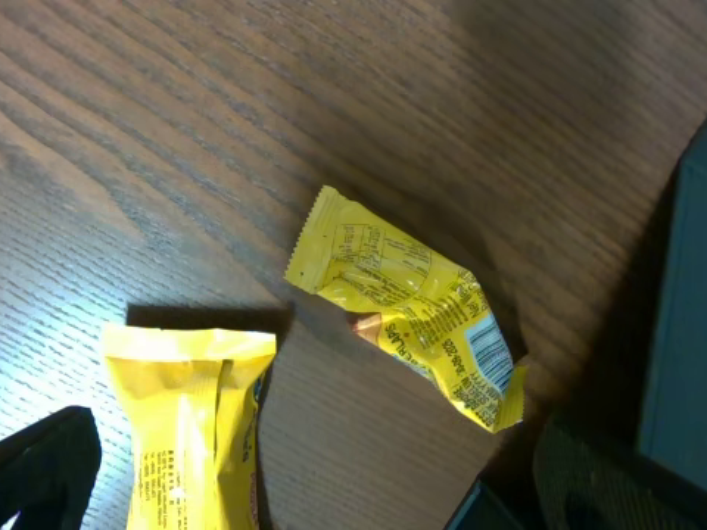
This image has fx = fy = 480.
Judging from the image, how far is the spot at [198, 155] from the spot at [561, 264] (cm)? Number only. 16.1
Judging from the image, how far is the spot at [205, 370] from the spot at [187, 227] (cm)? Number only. 5.7
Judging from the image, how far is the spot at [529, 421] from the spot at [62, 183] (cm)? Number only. 22.2
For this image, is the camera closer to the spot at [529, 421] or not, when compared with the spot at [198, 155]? No.
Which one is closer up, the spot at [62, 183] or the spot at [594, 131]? spot at [62, 183]
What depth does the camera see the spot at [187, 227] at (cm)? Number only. 18.7
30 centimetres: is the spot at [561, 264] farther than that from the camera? No.
